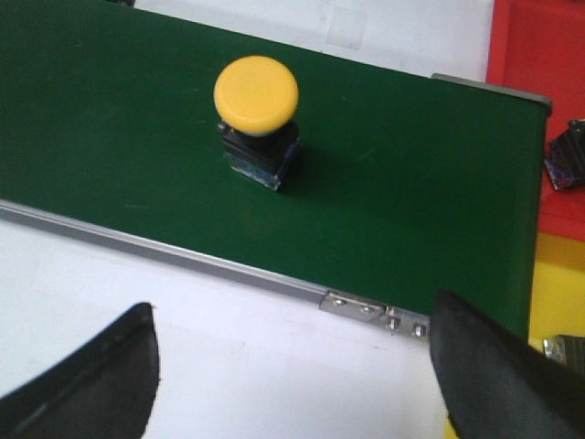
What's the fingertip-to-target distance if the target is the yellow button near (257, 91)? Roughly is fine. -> about 0.11 m
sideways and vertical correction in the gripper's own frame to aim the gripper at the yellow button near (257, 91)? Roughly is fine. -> left by 0.02 m; up by 0.05 m
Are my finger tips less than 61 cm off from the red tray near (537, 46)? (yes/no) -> yes
